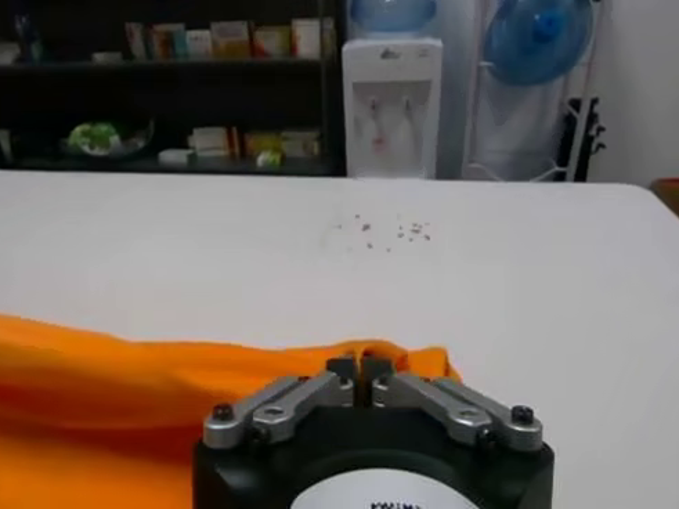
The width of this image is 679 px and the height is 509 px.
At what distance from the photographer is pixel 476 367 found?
1.046ft

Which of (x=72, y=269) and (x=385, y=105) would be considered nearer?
(x=72, y=269)

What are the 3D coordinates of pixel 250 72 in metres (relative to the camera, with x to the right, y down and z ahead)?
(-0.353, -0.723, 1.798)

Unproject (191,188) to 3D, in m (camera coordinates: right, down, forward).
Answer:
(-0.213, -0.094, 0.647)

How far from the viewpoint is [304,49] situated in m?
1.495

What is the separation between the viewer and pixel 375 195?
589 mm

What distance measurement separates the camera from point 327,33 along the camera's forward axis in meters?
1.493

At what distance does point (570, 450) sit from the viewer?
0.259 m

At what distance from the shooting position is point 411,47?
1.325 metres

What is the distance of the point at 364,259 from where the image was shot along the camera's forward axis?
455 mm

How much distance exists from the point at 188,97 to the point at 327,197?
1548mm

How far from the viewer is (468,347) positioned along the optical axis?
33.7 centimetres

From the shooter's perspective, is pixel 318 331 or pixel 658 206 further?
pixel 658 206

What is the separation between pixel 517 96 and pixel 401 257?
4.937 feet

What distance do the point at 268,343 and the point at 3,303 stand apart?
0.886 ft

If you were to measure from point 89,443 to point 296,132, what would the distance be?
1.656m

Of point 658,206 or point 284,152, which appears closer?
point 658,206
